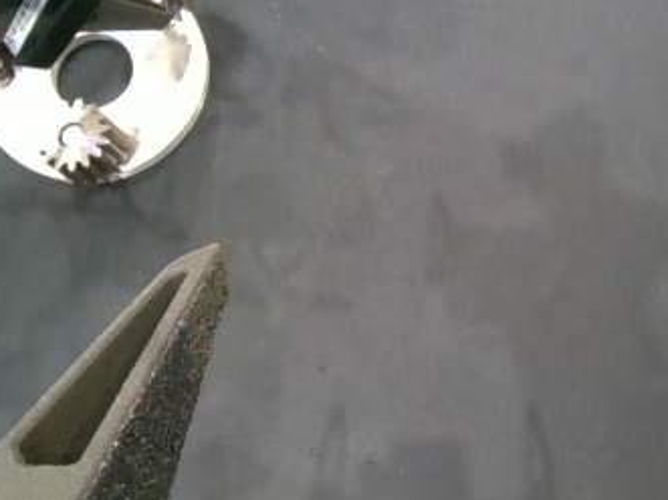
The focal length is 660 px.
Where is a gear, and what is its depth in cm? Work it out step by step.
Location: (89, 154)
Edges: (66, 176), (109, 121)
Apparent size = √((109 − 66)² + (176 − 121)²) = 70 px
Physical size ≈ 3.8 cm
Depth = focal length × physical size ÷ apparent size = 660 × 3.8 ÷ 70 = 35.8 cm
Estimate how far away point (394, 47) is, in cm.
40.1
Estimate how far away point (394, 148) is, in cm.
38.8
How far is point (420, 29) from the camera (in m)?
0.40
